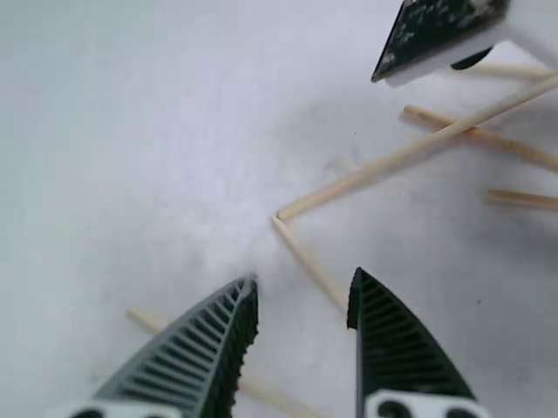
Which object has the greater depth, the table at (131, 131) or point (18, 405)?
Checking the table at (131, 131) against point (18, 405), the farther from the camera turns out to be the table at (131, 131).

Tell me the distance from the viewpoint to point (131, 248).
From where the picture was taken, point (131, 248) is about 0.210 m away.

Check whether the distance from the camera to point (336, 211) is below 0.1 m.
no

